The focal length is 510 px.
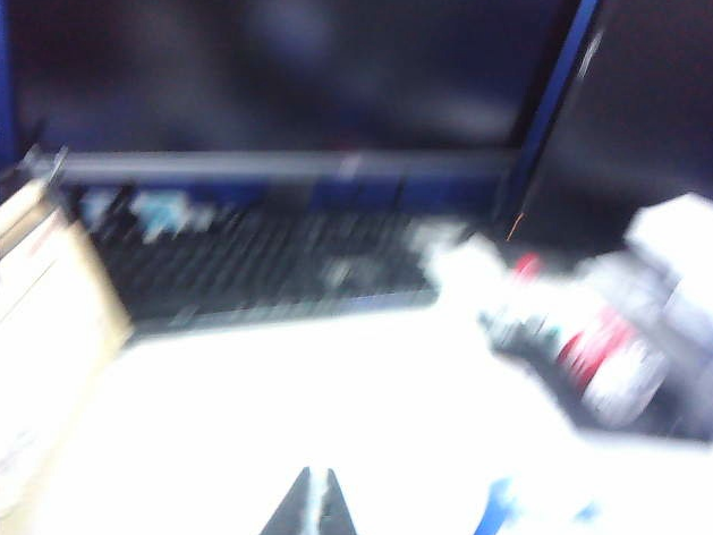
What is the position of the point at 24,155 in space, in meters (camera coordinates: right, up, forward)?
(-0.255, 0.086, 0.403)

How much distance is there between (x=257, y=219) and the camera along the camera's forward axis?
0.63m

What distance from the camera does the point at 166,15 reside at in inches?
16.21

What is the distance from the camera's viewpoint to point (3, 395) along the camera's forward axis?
31.0 cm

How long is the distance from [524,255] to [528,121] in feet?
0.69

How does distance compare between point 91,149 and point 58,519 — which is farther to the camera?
point 91,149

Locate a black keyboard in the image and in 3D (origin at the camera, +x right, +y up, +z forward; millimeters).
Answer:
(268, 268), at (-95, -1, 552)

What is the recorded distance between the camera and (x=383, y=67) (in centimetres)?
54.1

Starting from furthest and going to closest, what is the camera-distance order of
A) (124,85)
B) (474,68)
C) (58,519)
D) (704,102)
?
(704,102), (474,68), (124,85), (58,519)

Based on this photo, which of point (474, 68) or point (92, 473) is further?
point (474, 68)

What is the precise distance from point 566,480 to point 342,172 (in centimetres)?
38.1

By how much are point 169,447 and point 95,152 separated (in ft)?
0.81

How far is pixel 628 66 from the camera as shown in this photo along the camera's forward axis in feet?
2.13

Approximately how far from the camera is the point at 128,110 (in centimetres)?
43.0

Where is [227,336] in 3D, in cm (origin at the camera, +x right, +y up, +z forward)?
(-12.7, -6.7, 50.9)

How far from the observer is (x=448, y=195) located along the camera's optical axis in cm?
83.9

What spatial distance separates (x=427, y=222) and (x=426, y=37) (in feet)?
1.10

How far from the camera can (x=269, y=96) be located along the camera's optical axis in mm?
490
